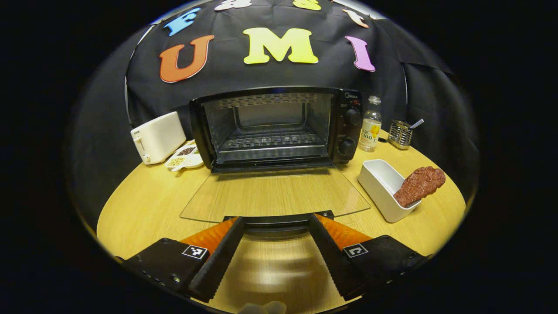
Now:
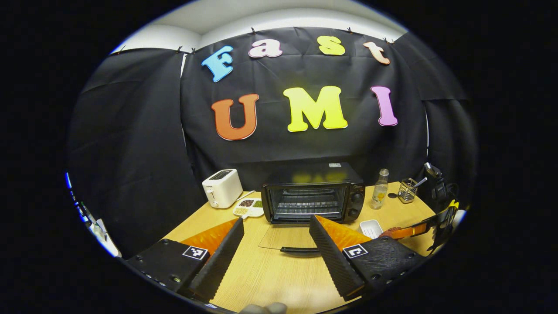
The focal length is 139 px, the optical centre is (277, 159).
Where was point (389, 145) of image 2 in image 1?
[367, 90]
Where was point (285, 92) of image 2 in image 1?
[245, 31]
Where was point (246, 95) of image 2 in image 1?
[199, 38]
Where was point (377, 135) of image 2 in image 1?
[353, 76]
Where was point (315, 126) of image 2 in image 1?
[279, 59]
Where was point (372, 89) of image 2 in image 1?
[347, 37]
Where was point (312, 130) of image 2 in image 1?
[274, 63]
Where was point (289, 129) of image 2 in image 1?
[246, 61]
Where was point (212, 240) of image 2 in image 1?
on the gripper
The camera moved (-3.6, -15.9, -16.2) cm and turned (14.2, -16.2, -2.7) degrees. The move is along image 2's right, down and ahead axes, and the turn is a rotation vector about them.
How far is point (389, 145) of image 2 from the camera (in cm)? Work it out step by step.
In image 1: (367, 90)
Lens distortion: too large to triangulate
Depth by eye ≈ 62.8 cm
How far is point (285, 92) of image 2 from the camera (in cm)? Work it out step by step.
In image 1: (245, 31)
Lens distortion: too large to triangulate
Depth by eye ≈ 67.9 cm
